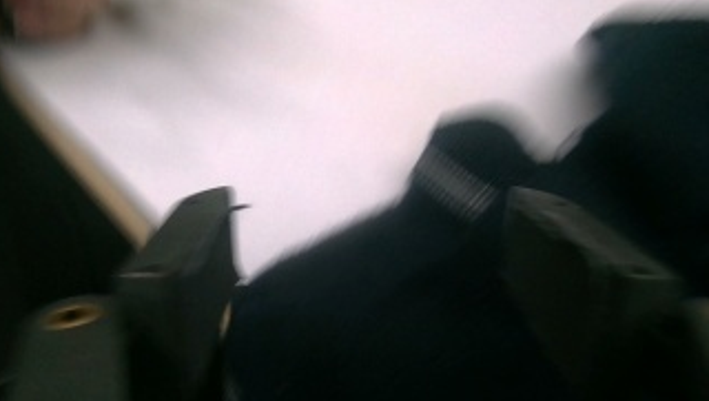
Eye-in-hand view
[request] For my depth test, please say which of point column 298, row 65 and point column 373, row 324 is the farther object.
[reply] point column 298, row 65
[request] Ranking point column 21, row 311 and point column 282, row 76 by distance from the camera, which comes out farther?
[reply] point column 282, row 76
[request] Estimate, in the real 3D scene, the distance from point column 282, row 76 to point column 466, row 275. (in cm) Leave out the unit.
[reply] 15.3
